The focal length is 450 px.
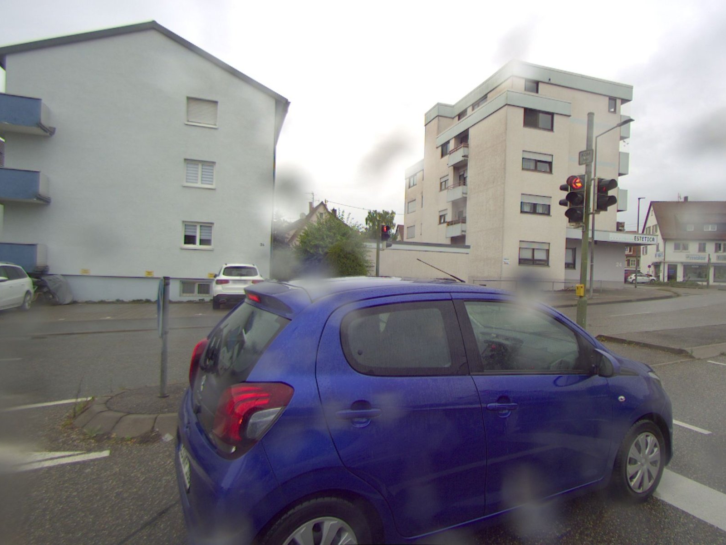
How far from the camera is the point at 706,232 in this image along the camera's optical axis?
63447mm

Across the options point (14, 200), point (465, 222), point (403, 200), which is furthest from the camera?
point (403, 200)

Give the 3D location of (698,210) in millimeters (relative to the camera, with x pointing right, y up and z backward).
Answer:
(52314, 9322, -66287)

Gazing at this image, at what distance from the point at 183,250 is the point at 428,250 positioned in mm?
10840

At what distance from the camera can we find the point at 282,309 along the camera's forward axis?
2.06 metres

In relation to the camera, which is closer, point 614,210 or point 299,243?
point 299,243

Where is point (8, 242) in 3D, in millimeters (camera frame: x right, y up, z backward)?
(-13059, 1060, -17465)

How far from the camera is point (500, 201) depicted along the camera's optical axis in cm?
2881

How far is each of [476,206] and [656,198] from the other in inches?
2171

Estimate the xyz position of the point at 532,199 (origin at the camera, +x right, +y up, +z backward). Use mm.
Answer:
(11472, 4746, -29371)

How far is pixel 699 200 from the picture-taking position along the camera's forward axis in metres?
67.6

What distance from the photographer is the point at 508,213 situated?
28891 millimetres

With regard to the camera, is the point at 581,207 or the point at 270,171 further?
the point at 270,171

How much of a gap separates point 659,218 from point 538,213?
51.1 m

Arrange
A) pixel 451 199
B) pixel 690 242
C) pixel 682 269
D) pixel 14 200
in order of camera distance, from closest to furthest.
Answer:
pixel 14 200, pixel 451 199, pixel 682 269, pixel 690 242

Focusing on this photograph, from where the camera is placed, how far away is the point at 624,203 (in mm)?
33701

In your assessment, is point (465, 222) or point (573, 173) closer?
point (573, 173)

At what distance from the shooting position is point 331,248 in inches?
666

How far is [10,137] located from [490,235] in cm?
2525

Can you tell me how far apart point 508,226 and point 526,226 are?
4.41 ft

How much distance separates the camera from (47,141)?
18.8 m

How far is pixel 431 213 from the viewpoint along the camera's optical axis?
3938 centimetres

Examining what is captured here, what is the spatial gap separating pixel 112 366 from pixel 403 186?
1506 inches
